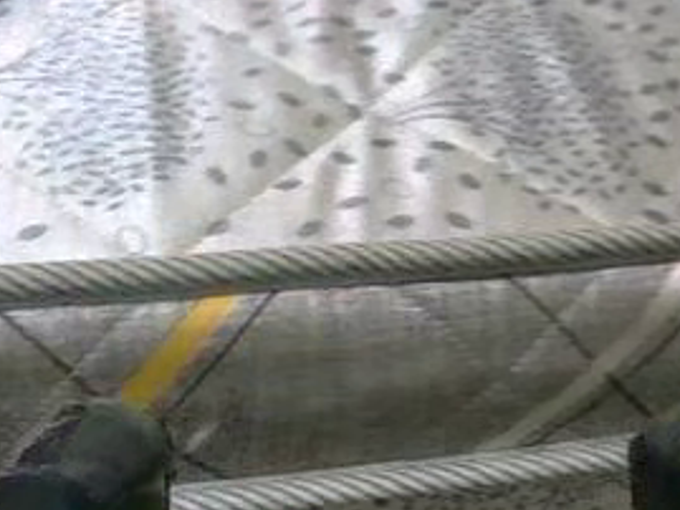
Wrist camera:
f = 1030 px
Input: how far is point (552, 79) from point (276, 165) in real life
I need it in inches.
Output: About 4.3 inches
Input: Quick check: how far is point (529, 246) from point (122, 167)? I need it in inches.
Output: About 5.0 inches
Input: Estimate how far from the lens point (208, 486) is. I need it in inches.
Output: About 12.2 inches
Input: If I'm looking through this camera, how far away is point (122, 167)? I need it in inches.
Output: About 12.5 inches
Input: So is point (431, 296) further from the camera than 6 inches, would you say? Yes or no?
Output: Yes
Input: Please tell me the depth of point (380, 23) as seen from the camera. I need it in inches.
Output: About 15.1 inches
Input: At what distance from the camera does point (276, 165) appear? I need it in inches.
Output: About 12.9 inches
Input: How far away from the viewer does point (552, 79) sit? I need it in inches.
Output: About 14.6 inches
